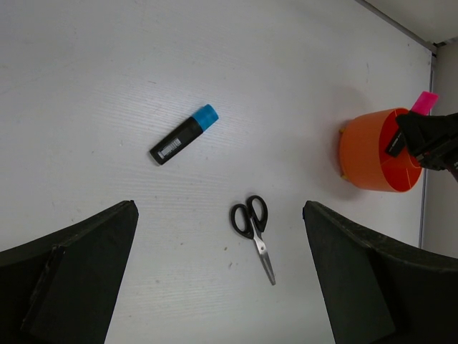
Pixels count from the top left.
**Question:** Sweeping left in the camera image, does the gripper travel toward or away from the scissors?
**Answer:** away from

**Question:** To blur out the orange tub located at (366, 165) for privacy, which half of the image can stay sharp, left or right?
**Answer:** left

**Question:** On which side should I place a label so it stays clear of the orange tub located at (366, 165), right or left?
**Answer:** left

